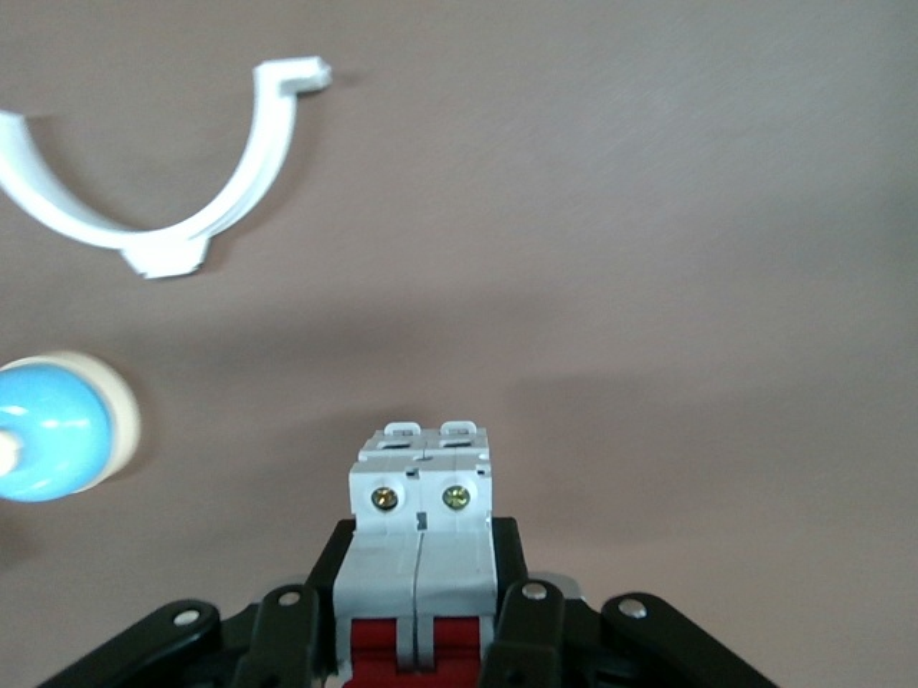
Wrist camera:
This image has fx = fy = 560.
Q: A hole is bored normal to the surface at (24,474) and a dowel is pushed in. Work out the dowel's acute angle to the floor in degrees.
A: 72
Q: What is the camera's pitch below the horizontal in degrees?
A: 79
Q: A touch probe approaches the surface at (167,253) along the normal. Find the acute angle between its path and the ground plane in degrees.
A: 69
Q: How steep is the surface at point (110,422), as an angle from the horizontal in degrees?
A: 71
